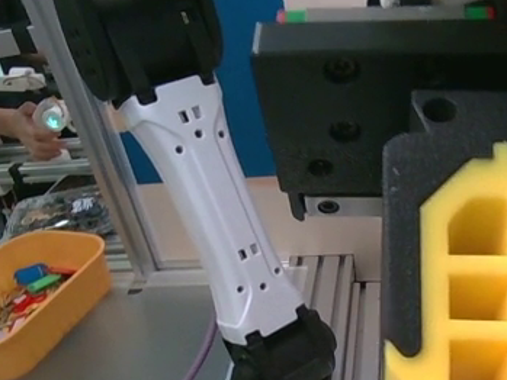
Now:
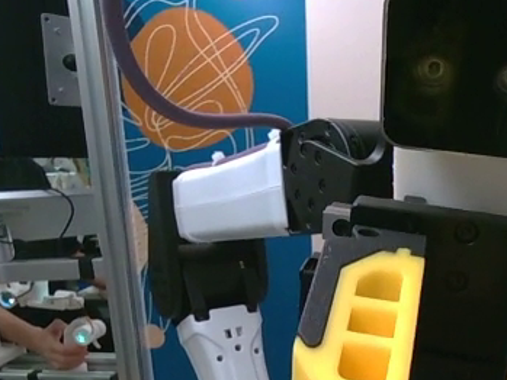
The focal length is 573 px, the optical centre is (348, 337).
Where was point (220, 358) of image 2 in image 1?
[179, 150]
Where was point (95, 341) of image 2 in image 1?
[69, 125]
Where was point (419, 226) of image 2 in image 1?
moved
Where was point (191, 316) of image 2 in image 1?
[133, 98]
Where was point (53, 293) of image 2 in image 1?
[7, 72]
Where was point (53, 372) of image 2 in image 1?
[34, 163]
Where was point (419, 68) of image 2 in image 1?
moved
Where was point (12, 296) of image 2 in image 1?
out of view
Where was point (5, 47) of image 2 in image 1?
out of view
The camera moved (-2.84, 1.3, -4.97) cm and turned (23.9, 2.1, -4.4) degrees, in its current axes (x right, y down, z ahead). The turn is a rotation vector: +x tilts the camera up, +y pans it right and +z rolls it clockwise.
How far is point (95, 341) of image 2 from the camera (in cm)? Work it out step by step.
Match in image 1: (69, 125)
Lens distortion: small
Corrected for the turn = (69, 125) rotated by (-23.9, -2.1, 4.4) degrees = (70, 351)
Parallax in x = 70 - 95 = -25 px
Pixels from centre = 70 - 348 = -278 px
Depth = (focal length * move right - pixels from centre * move ahead) / parallax = (573 * (-2.84) - (-278) * (-4.97)) / (-25) = (-1627.32 - 1381.66) / (-25) = -3008.98 / (-25) = 120.4 cm
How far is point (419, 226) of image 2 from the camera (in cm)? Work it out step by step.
Match in image 1: it moved, so can't triangulate
Depth ~ 16.1 cm
